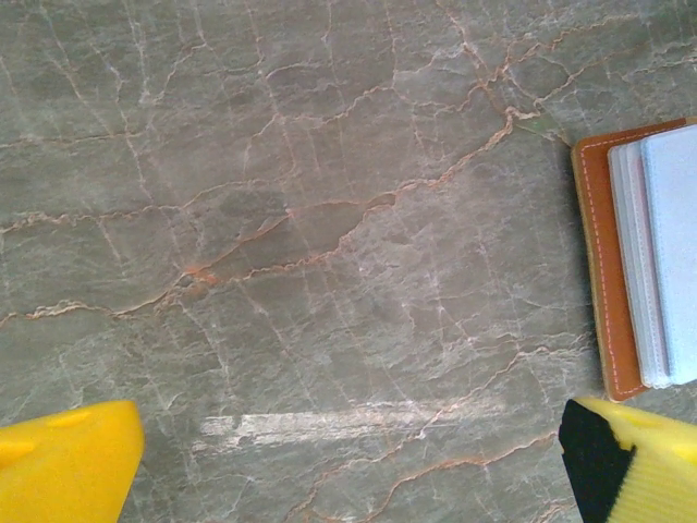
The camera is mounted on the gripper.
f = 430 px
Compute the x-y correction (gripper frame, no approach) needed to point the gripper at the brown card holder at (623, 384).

Right 109 millimetres; down 44 millimetres

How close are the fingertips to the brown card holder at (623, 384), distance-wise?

About 133 millimetres

